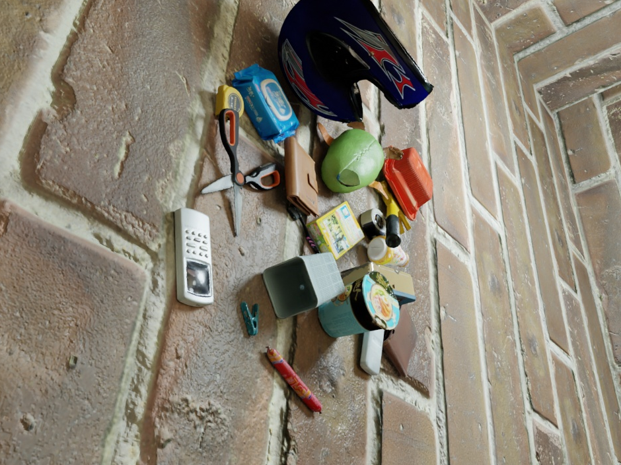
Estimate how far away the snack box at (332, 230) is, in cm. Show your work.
Edges: (316, 244), (357, 220)
True size ~ 9.7 cm
Size in pixels = sqrt((357 - 316)**2 + (244 - 220)**2) = 48 px
Focal length ~ 610 px
Depth = focal length * true size / size in pixels = 610 * 9.7 / 48 = 123.3 cm
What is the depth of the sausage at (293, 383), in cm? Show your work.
Edges: (267, 348), (320, 412)
True size ~ 13.6 cm
Size in pixels = sqrt((320 - 267)**2 + (412 - 348)**2) = 83 px
Depth = focal length * true size / size in pixels = 610 * 13.6 / 83 = 100.0 cm
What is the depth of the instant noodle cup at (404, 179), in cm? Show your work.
Edges: (385, 159), (415, 218)
True size ~ 16.4 cm
Size in pixels = sqrt((415 - 385)**2 + (218 - 159)**2) = 66 px
Depth = focal length * true size / size in pixels = 610 * 16.4 / 66 = 151.6 cm
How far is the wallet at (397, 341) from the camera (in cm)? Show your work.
Edges: (403, 306), (404, 376)
True size ~ 14.8 cm
Size in pixels = sqrt((404 - 403)**2 + (376 - 306)**2) = 70 px
Depth = focal length * true size / size in pixels = 610 * 14.8 / 70 = 129.0 cm
